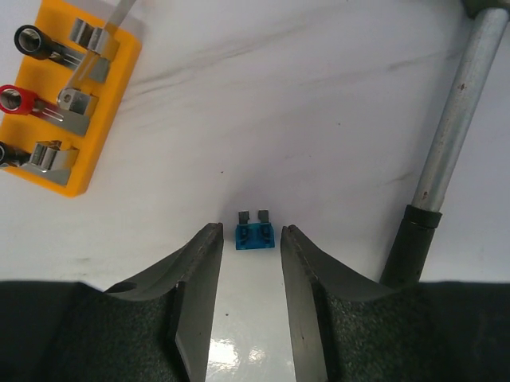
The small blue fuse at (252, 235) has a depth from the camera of 6 in.
